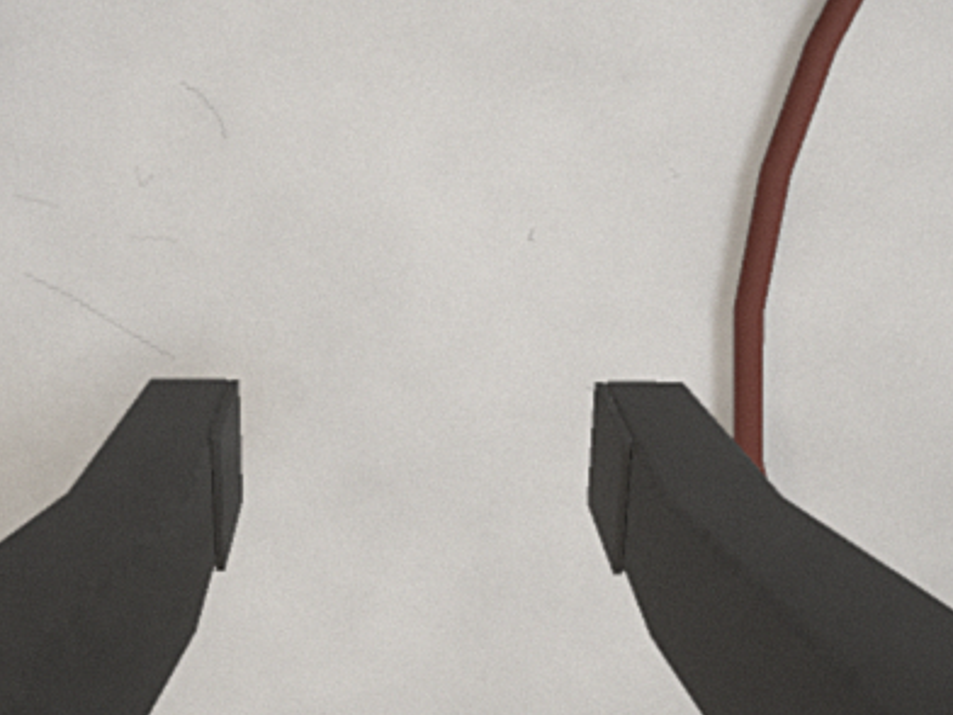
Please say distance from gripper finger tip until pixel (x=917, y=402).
Estimated at 122mm.
